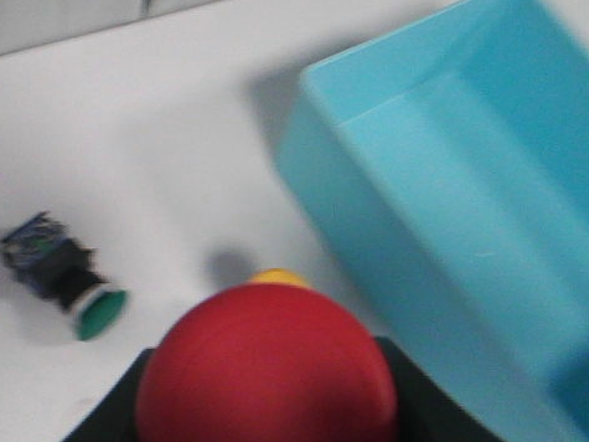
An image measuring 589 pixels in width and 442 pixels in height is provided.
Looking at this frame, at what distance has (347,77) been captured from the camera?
16.97 inches

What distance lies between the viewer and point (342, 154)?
1.260 ft

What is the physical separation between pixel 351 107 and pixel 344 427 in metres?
0.43

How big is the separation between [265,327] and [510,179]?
19.64 inches

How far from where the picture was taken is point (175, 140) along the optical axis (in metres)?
0.46

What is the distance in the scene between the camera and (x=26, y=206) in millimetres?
406

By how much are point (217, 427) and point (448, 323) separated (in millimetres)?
319

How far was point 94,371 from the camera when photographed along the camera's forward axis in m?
0.37

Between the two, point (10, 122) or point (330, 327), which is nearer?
point (330, 327)

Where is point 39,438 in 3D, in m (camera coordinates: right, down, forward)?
(-0.146, 0.124, 0.350)

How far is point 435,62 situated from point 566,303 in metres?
0.23

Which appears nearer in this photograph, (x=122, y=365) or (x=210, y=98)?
(x=122, y=365)

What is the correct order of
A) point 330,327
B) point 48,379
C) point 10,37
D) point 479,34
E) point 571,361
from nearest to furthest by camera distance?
1. point 330,327
2. point 48,379
3. point 10,37
4. point 571,361
5. point 479,34

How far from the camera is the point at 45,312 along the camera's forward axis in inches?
14.97

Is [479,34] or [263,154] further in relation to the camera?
[479,34]

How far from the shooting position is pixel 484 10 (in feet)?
1.63

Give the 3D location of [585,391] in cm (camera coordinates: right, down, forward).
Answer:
(22.3, 13.0, 47.9)

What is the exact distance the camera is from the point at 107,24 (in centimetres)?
47.5

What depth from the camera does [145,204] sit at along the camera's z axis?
17.01 inches

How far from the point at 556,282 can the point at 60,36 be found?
1.449 ft

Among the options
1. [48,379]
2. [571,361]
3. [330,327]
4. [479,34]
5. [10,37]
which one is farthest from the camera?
[479,34]

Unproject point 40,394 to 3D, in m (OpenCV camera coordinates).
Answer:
(-0.150, 0.102, 0.360)
